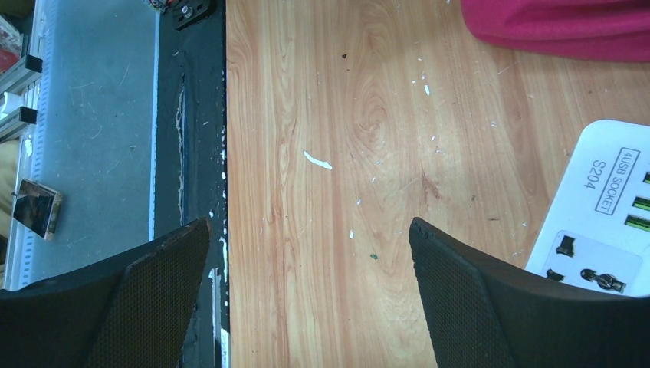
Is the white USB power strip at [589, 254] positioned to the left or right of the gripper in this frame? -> right
